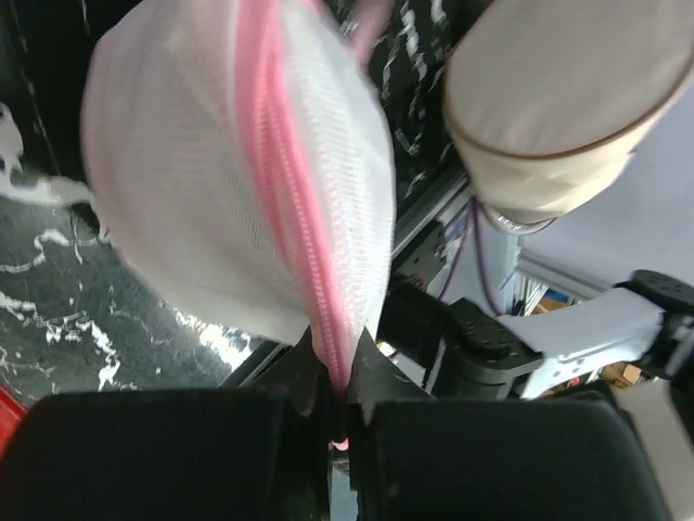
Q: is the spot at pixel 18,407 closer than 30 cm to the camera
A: yes
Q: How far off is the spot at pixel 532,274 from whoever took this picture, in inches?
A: 27.5 in
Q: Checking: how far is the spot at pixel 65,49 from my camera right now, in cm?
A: 16.0 cm
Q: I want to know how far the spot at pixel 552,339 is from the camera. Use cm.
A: 36.2 cm
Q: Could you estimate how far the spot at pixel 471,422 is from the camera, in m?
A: 0.032 m
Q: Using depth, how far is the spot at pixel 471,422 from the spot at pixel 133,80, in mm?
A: 159 mm
